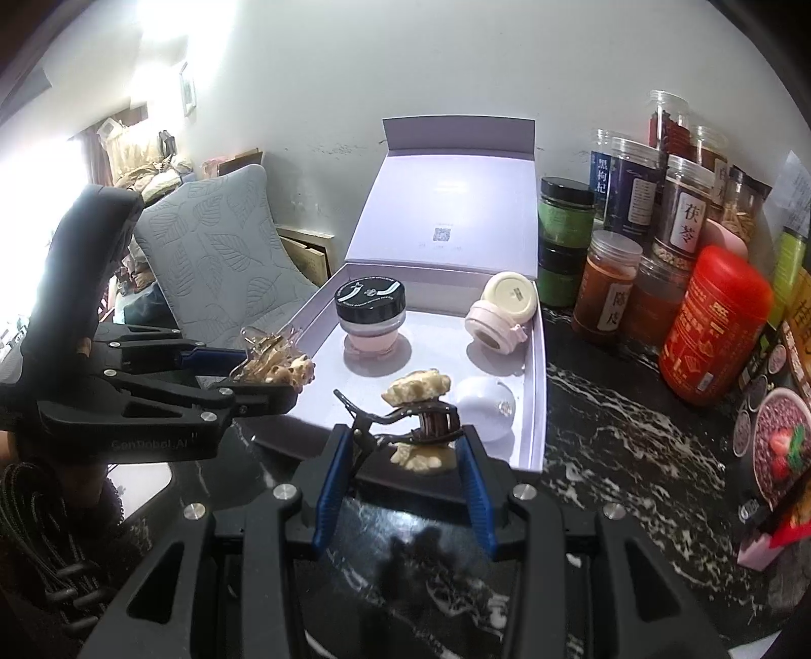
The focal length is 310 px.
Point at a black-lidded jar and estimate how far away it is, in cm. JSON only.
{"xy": [370, 305], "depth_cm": 27.2}
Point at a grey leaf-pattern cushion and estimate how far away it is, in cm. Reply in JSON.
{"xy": [221, 264], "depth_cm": 73.7}
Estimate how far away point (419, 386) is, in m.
0.122
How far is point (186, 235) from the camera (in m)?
0.653
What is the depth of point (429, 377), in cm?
12.2
